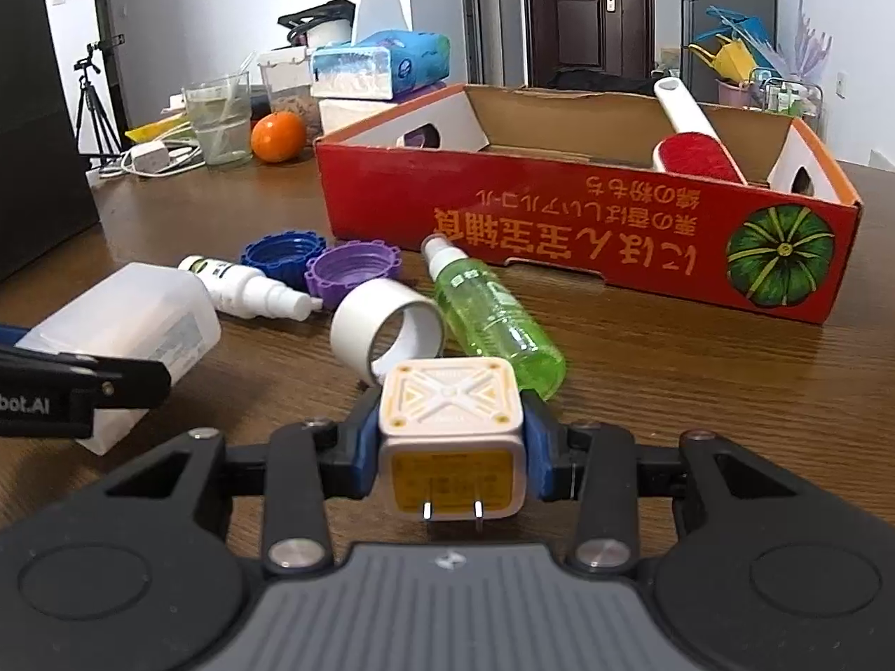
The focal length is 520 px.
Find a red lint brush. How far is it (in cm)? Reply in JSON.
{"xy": [693, 154], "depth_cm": 31.9}
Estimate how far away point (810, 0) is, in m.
1.60
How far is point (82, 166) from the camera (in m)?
0.43
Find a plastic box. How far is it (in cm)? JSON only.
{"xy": [129, 326], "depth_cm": 17.3}
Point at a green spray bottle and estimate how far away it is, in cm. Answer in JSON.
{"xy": [493, 319], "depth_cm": 21.2}
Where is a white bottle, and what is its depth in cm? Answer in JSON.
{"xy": [248, 294], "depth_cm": 26.4}
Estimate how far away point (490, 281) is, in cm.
23.7
